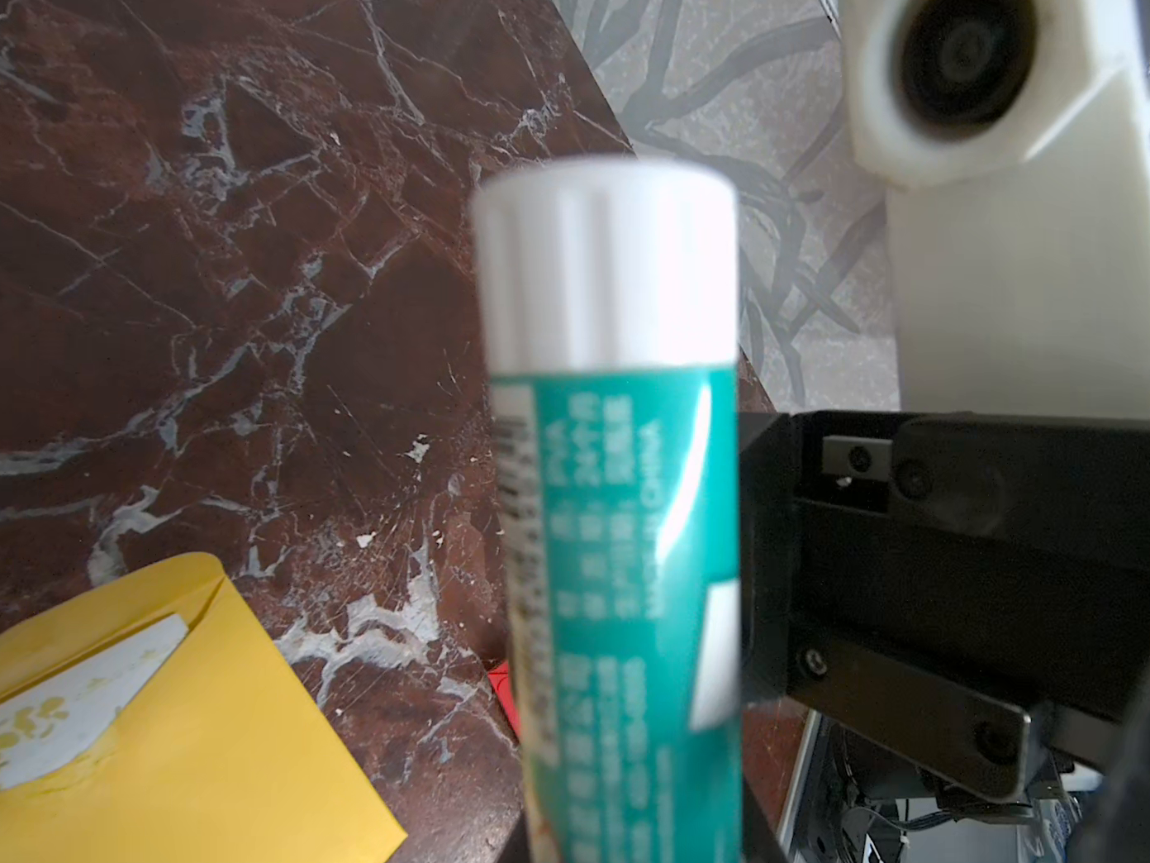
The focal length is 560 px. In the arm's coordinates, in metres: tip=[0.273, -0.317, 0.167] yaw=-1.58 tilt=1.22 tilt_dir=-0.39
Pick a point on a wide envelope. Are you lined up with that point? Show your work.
Wide envelope: at (181, 859)
Where the gripper would land if lowered vertically: (314, 838)
Error right in the picture ≈ -0.035 m
Error up in the picture ≈ -0.006 m
Picture right, in the arm's axes = (cos(yaw), sin(yaw)) = (cos(-1.58), sin(-1.58)) = (-0.009, -1.000)
Picture up, in the arm's axes = (-sin(yaw), cos(yaw)) = (1.000, -0.009)
Move = error right * picture right + error up * picture up = -0.035 * (-0.009, -1.000) + (-0.006) * (1.000, -0.009) = (-0.006, 0.035) m
Target = tip + move = (0.273, -0.317) + (-0.006, 0.035) = (0.267, -0.282) m
Length of the move = sqrt((-0.006)^2 + 0.035^2) = 0.036 m
Lined up (within 0.02 m)? 0.036 >= 0.02, so no
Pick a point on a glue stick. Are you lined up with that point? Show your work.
Glue stick: at (605, 239)
Where the gripper would land if lowered vertically: (314, 838)
Error right in the picture ≈ -0.059 m (measured parallel to the ground, though from here the point appears right of the landing spot)
Error up in the picture ≈ 0.028 m
Picture right, in the arm's axes = (cos(yaw), sin(yaw)) = (cos(-1.58), sin(-1.58)) = (-0.009, -1.000)
Picture up, in the arm's axes = (-sin(yaw), cos(yaw)) = (1.000, -0.009)
Move = error right * picture right + error up * picture up = -0.059 * (-0.009, -1.000) + 0.028 * (1.000, -0.009) = (0.029, 0.059) m
Target = tip + move = (0.273, -0.317) + (0.029, 0.059) = (0.302, -0.258) m
Length of the move = sqrt(0.029^2 + 0.059^2) = 0.066 m
Lined up (within 0.02 m)? 0.066 >= 0.02, so no
